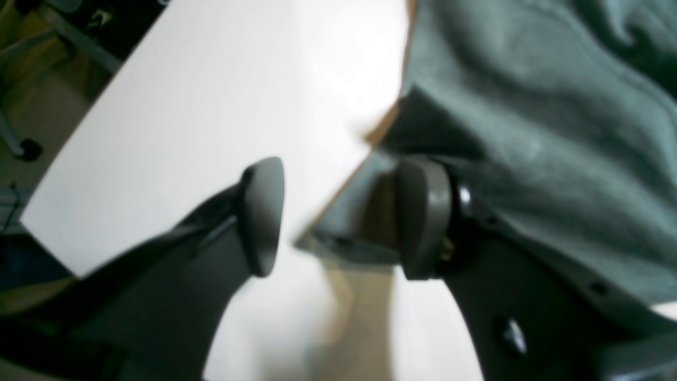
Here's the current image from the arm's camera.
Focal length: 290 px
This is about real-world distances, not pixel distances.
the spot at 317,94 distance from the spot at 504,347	118 millimeters
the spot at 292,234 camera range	134 millimeters
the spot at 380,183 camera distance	128 millimeters
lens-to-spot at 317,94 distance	135 millimeters
